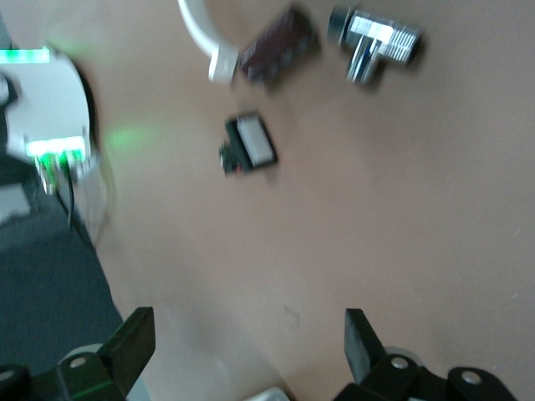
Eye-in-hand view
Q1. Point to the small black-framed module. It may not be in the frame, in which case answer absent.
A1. [249, 144]

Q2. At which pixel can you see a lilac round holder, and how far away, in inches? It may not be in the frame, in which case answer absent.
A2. absent

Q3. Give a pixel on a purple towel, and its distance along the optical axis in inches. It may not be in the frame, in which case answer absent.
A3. absent

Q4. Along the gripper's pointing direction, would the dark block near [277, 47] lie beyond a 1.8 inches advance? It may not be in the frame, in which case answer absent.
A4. Yes.

